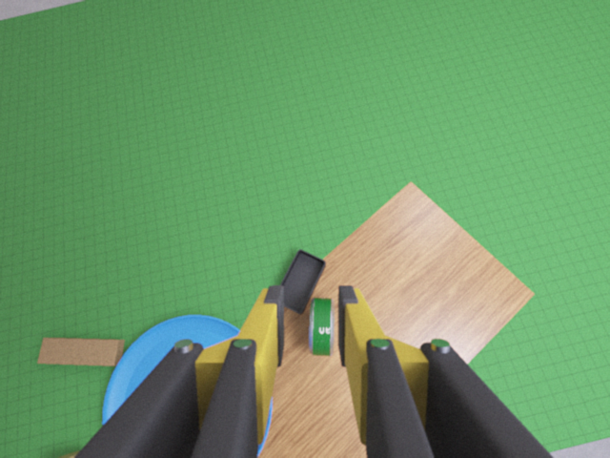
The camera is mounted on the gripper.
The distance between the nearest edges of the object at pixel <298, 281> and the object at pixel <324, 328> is 8 millimeters.
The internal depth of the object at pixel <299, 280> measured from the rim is 24 millimeters.
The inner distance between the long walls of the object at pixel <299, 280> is 49 millimeters.
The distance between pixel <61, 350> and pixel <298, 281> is 405 millimeters.
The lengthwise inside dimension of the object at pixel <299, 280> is 93 millimeters.
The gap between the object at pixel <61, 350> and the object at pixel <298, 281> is 263 millimeters.
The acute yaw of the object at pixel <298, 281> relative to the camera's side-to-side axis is 63 deg.
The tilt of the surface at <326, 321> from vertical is 81 deg.
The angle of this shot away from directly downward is 18 deg.
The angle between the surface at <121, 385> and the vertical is 64 deg.
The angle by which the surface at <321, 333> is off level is 14 deg.
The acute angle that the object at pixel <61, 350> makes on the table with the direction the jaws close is 2 deg.
